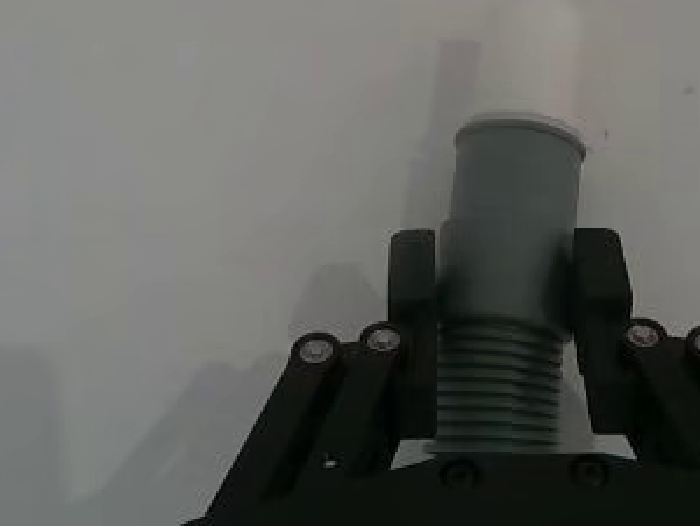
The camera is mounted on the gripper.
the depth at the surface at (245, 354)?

Approximately 18.8 centimetres.

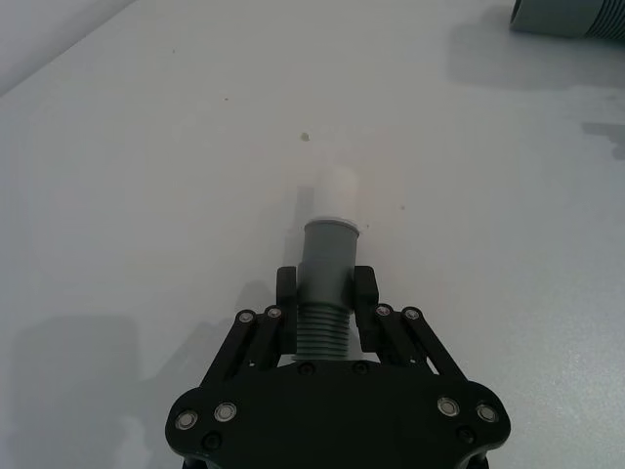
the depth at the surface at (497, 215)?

Approximately 19.2 centimetres.

